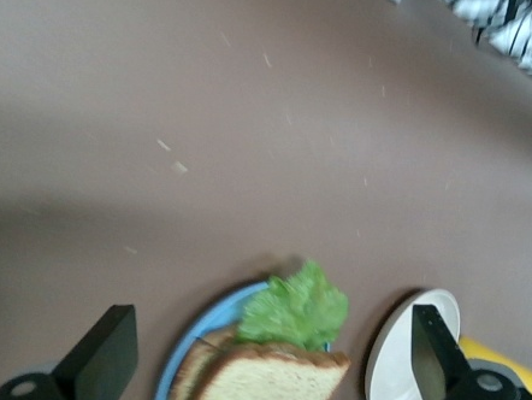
I need to know whether the green lettuce leaf is too wide for fingers that open to 0.2 metres. Is it?
(A) Yes
(B) No

B

Up or down: where is the green lettuce leaf in the image relative to the bread slice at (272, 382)?
(A) up
(B) down

A

To reach the blue plate at (224, 312) in this image, which way should the bread slice go vertically?
(A) down
(B) up

B

